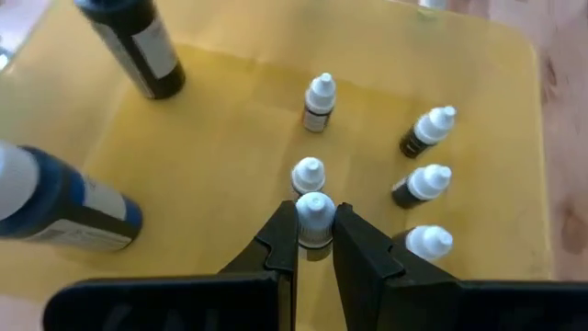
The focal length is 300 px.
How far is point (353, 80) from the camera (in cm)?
23.6
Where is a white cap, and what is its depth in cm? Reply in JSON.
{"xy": [315, 206], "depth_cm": 10.0}
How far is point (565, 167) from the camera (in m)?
0.219
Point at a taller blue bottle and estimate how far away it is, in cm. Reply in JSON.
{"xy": [62, 210], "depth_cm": 11.6}
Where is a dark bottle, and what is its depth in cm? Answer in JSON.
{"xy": [125, 19], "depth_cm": 15.0}
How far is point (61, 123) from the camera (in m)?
0.208
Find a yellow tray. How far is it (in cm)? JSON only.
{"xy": [198, 151], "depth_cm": 20.7}
